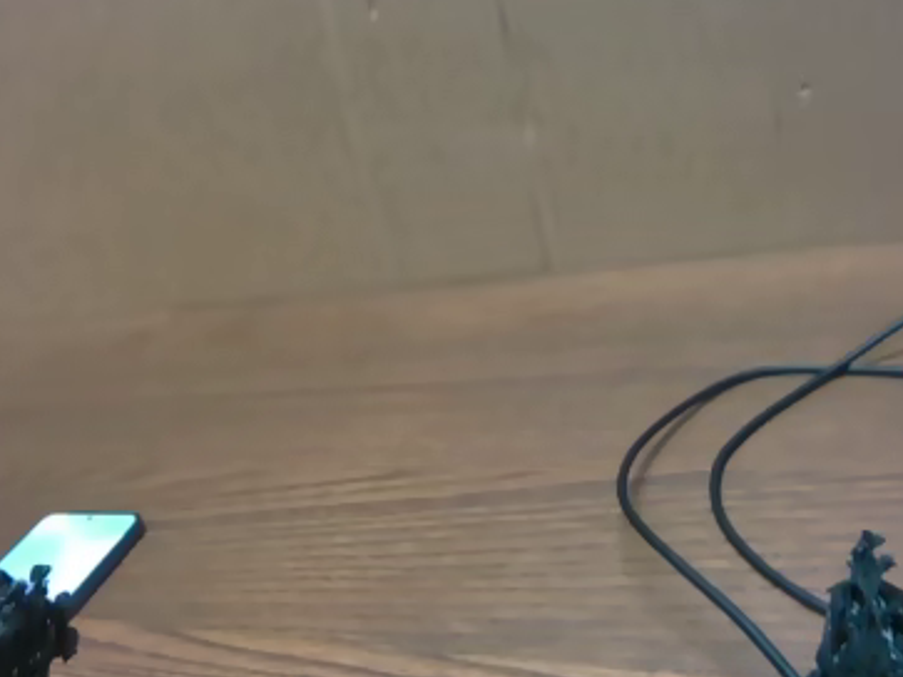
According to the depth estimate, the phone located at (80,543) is 45 cm from the camera.
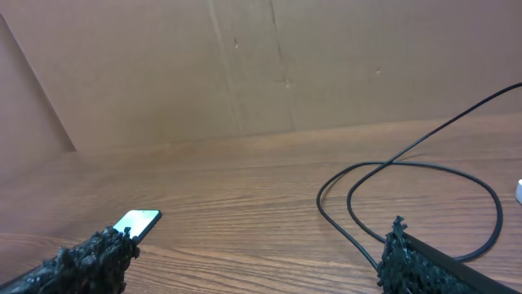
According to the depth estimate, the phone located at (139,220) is 45 cm from the camera.
